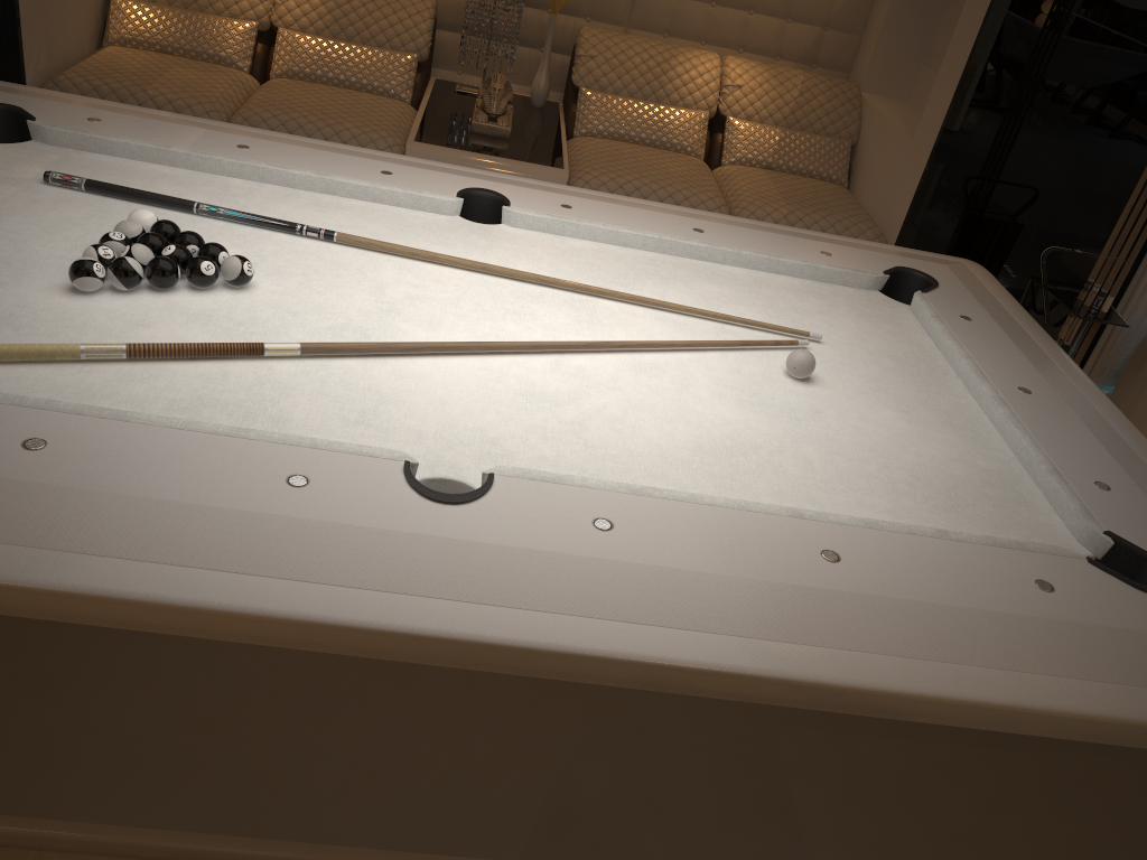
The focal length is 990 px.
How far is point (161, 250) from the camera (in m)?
1.760
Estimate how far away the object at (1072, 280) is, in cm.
356.3
